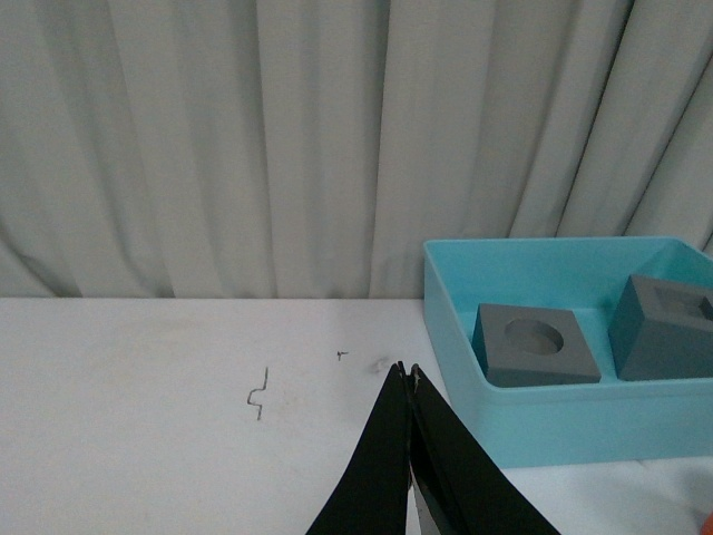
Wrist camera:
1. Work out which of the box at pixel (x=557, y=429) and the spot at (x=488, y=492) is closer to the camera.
Closer: the spot at (x=488, y=492)
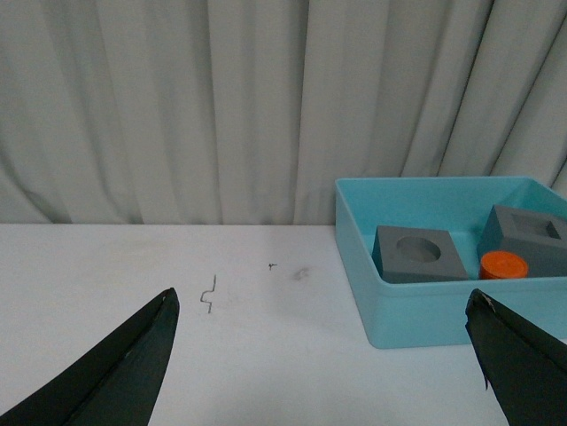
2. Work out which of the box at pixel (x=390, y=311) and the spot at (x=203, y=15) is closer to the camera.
Closer: the box at pixel (x=390, y=311)
